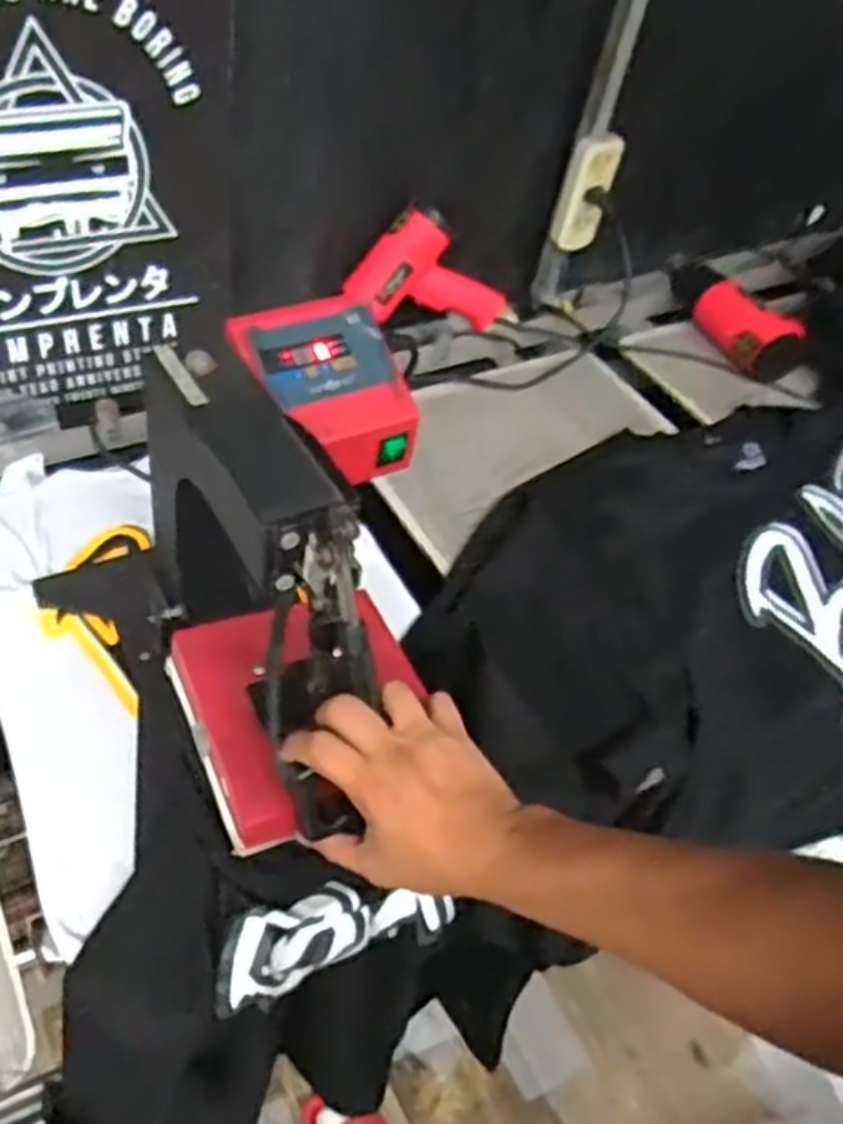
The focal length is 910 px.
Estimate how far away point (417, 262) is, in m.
1.147
